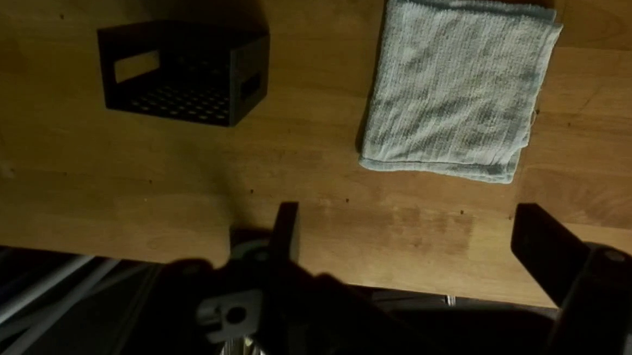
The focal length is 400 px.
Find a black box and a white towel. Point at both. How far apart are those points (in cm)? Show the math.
Black box: pixel (206, 86), depth ≈ 48.4 cm
White towel: pixel (467, 48), depth ≈ 46.5 cm
Offset across the image ≈ 31.3 cm
Depth offset = 48.4 - 46.5 = 1.9 cm
Distance = √(offset across the image² + depth offset²) = √(31.3² + 1.9²) = 31.4 cm
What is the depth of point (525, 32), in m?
0.448
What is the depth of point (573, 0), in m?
0.435
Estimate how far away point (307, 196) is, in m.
0.581
